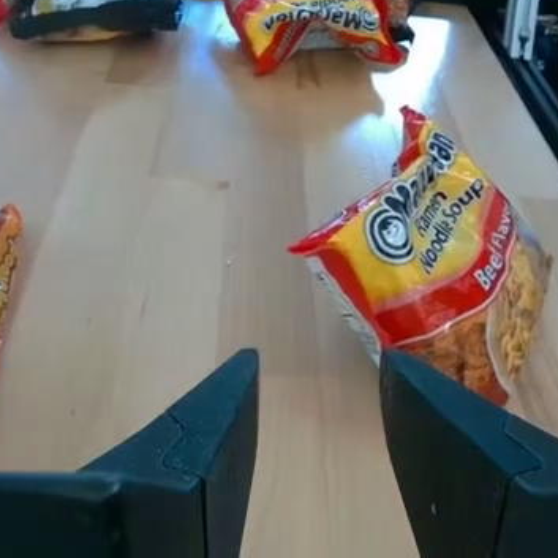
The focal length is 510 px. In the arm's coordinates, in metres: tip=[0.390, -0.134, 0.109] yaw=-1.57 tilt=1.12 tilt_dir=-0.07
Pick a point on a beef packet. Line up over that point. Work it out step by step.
Beef packet: at (441, 248)
Spot straight below the gripper: (259, 533)
Gap right in the image: about 0.069 m
Gap up in the image: about 0.097 m
Image right, in the arm's axes = (cos(yaw), sin(yaw)) = (cos(-1.57), sin(-1.57)) = (0.001, -1.000)
Image up, in the arm's axes = (-sin(yaw), cos(yaw)) = (1.000, 0.001)
Move = gap right * image right + gap up * image up = 0.069 * (0.001, -1.000) + 0.097 * (1.000, 0.001) = (0.097, -0.069) m
New position = tip + move = (0.390, -0.134) + (0.097, -0.069) = (0.487, -0.203) m
Distance to move = sqrt(0.097^2 + (-0.069)^2) = 0.119 m
Lined up before the move (within 0.02 m)? 0.119 >= 0.02, so no
